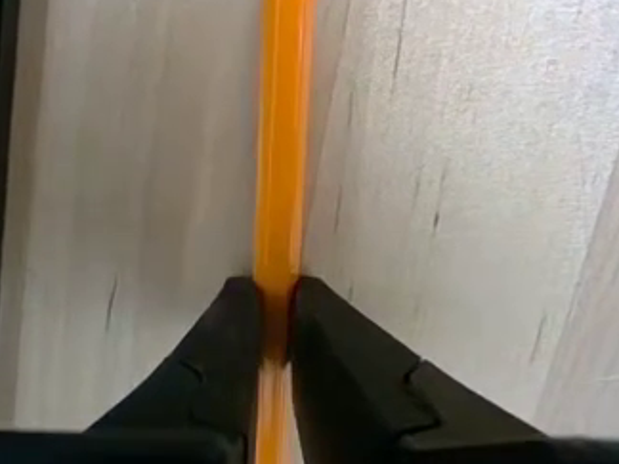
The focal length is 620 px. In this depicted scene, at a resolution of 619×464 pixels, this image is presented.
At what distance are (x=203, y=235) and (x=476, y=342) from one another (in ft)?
0.126

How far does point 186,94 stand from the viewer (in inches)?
2.93

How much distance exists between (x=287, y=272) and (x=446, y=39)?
3.4 centimetres

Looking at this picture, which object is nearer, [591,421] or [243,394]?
[243,394]

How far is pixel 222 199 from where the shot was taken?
0.260ft

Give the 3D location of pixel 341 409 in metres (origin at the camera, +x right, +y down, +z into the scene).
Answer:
(0.003, 0.020, 0.073)

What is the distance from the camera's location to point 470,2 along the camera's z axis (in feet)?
0.241

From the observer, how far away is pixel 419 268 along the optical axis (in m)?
0.082

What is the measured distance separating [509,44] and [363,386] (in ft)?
0.139

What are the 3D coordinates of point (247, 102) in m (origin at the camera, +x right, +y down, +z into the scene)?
(-0.008, -0.016, 0.076)

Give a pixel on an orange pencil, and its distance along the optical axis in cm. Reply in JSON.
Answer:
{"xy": [289, 65], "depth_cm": 7.4}

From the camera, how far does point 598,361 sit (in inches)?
3.53

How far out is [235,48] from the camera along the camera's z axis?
74 mm

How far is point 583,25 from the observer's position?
0.076 metres

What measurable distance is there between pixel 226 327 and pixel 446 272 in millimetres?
29

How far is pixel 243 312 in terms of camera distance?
0.262ft
